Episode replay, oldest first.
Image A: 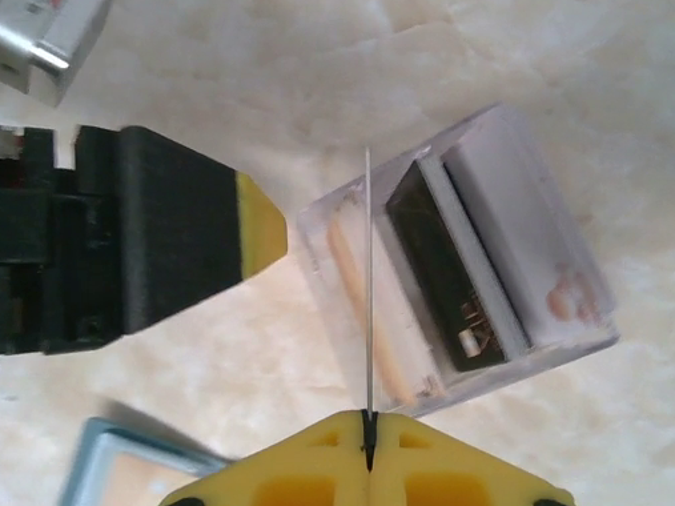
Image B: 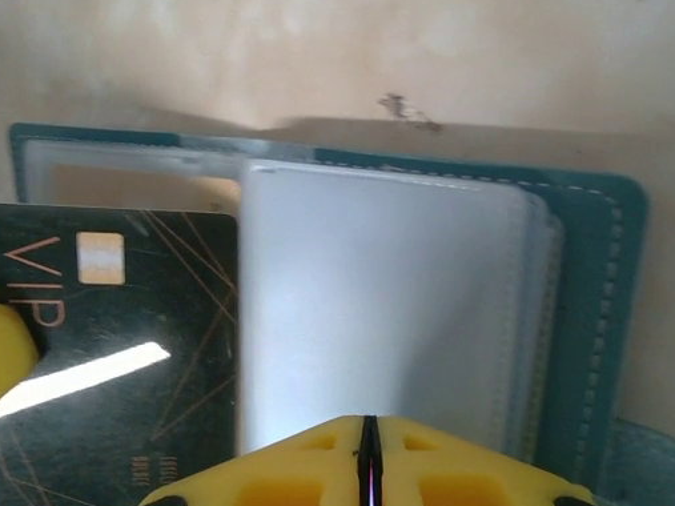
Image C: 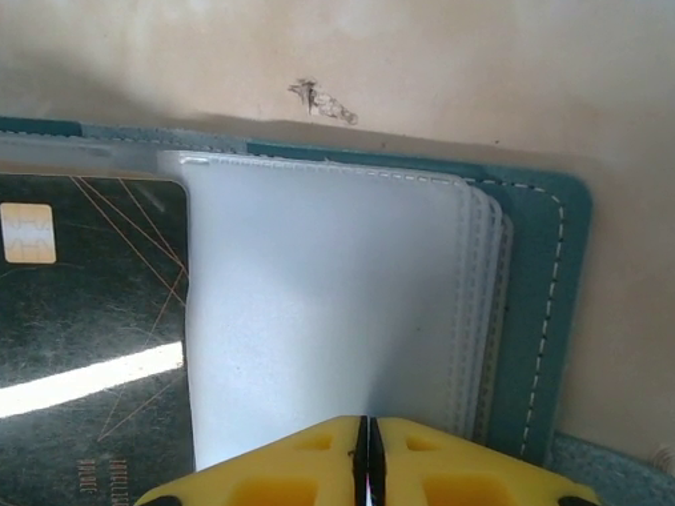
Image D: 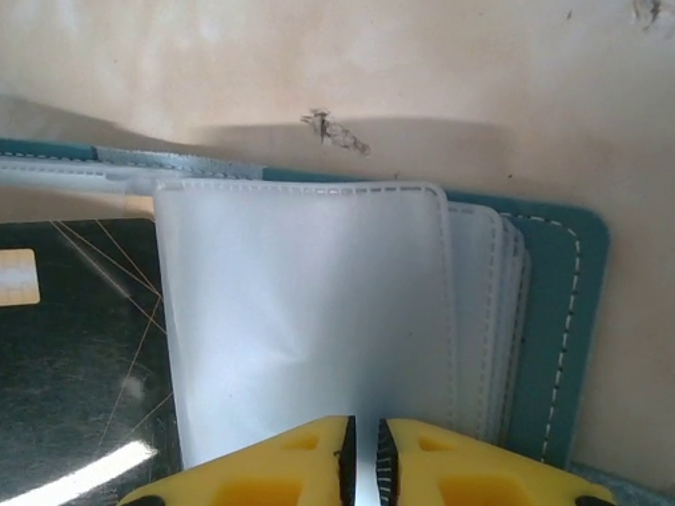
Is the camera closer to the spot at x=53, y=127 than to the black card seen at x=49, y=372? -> no
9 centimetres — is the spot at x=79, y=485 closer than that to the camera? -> no
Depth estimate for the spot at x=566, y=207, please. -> ~7.5 centimetres
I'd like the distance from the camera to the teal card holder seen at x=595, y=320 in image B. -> ~8.1 centimetres
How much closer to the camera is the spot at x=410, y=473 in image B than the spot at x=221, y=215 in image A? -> 9.7 centimetres
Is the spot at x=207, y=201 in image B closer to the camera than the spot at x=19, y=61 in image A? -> yes
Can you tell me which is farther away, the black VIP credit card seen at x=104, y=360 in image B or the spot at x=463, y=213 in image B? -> the black VIP credit card seen at x=104, y=360 in image B
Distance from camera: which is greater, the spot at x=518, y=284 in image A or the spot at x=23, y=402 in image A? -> the spot at x=23, y=402 in image A
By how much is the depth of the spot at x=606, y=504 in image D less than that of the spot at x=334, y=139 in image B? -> 4.7 centimetres
